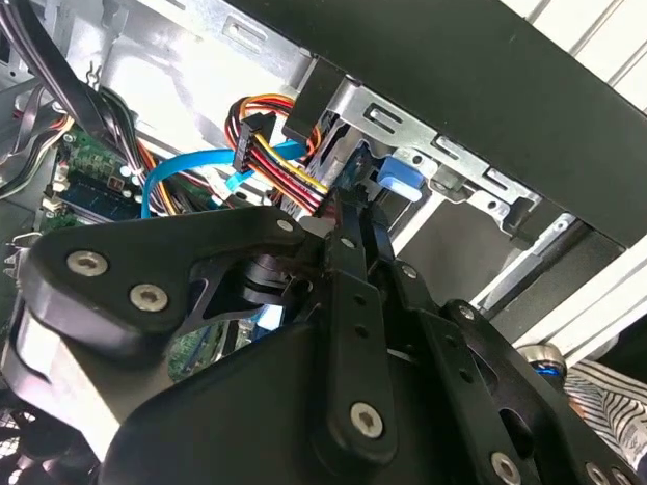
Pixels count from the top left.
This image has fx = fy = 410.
### What's the range from the camera to the spot at pixel (x=115, y=199)? No need to be exact.
31 centimeters.

### From the camera's point of view, is the spot at pixel (x=292, y=251) or the spot at pixel (x=616, y=416) farther away?
The spot at pixel (x=616, y=416).

### I'm trying to tell which is farther from the camera, the spot at pixel (x=646, y=384) or the spot at pixel (x=360, y=276).
The spot at pixel (x=646, y=384).

### What depth does the camera see the spot at pixel (x=330, y=218) at? No need to be exact.
14 centimeters.

### If I'm looking through this camera, how far away is the spot at pixel (x=251, y=230)? No need to be exact.
10 centimeters.

### Let me check the distance from the spot at pixel (x=251, y=230) to the spot at pixel (x=330, y=218). No need to be exact.
4 centimeters.

